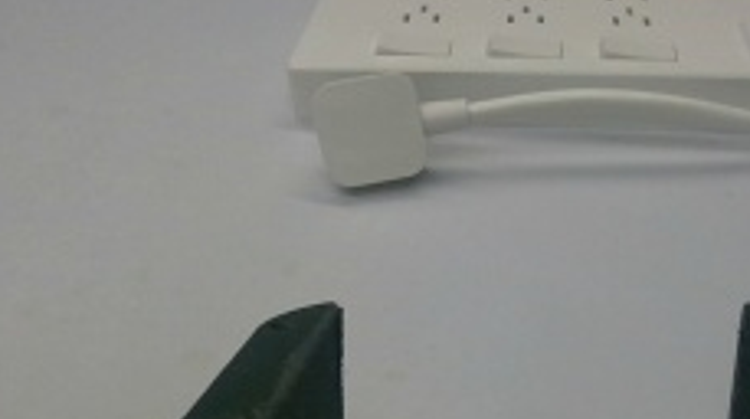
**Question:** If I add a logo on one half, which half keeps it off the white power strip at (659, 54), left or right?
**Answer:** left

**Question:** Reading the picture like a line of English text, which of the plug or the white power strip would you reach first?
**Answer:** the plug

